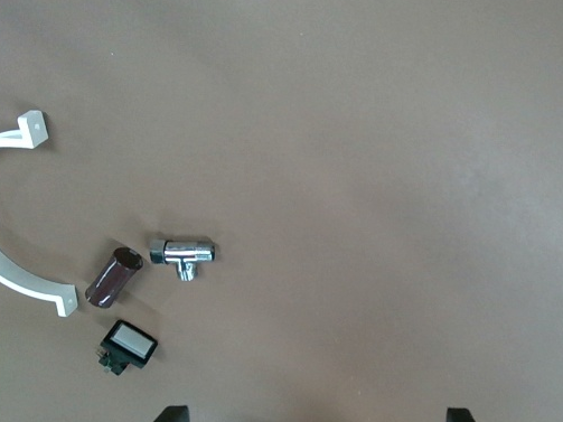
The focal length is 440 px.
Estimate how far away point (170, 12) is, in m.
0.336
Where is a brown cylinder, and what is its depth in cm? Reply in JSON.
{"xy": [125, 262], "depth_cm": 41.5}
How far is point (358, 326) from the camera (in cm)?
48.2
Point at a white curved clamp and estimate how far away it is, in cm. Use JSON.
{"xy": [31, 133], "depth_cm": 35.7}
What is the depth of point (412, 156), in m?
0.394
